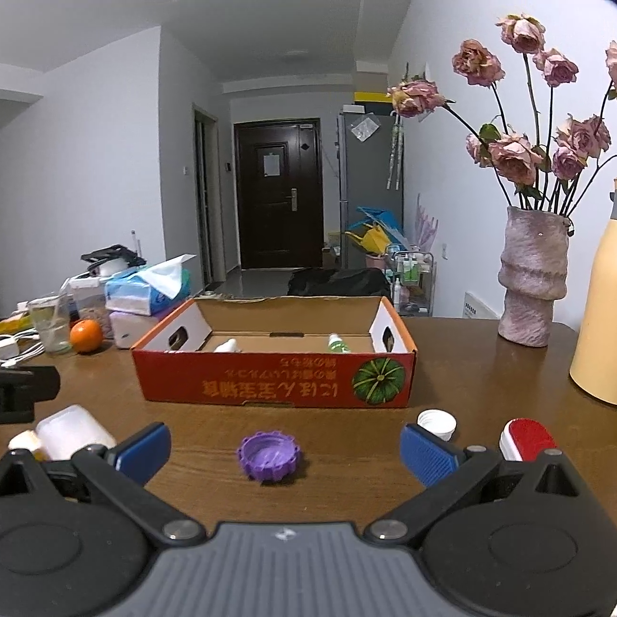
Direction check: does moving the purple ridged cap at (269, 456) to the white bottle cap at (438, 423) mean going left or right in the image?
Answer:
right
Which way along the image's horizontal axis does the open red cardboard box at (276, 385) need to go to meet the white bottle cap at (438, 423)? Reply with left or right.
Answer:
right
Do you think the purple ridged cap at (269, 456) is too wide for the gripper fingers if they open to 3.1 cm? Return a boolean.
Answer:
True
